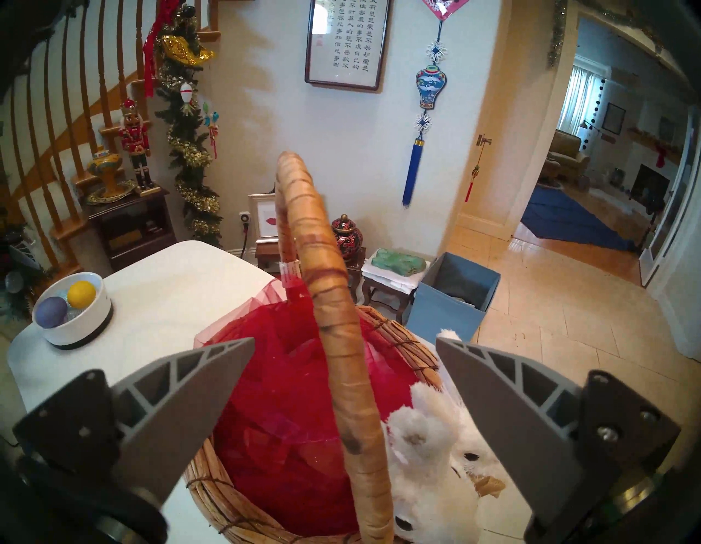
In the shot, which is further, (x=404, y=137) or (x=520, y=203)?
(x=520, y=203)

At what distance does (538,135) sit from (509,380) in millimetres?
2581

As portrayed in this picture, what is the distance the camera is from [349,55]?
108.5 cm

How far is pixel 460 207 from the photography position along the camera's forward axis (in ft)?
4.610

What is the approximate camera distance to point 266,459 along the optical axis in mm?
189

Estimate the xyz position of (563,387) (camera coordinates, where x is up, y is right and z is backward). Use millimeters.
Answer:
(-29, 55, -58)

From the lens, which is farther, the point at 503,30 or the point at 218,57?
the point at 218,57

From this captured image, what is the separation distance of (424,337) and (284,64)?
60.19 inches

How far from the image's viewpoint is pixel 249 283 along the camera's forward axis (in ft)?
1.604

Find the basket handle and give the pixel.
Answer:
(334, 341)

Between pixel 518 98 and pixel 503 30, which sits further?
pixel 518 98

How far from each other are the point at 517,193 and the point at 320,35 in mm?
2015

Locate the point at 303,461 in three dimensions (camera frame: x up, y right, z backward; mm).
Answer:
(-147, -33, -190)

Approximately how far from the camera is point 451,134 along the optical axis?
1.138 meters

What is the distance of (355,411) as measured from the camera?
0.263 ft

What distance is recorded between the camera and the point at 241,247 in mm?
1679

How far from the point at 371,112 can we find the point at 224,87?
29.06 inches

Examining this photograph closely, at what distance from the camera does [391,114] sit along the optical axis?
1193 mm
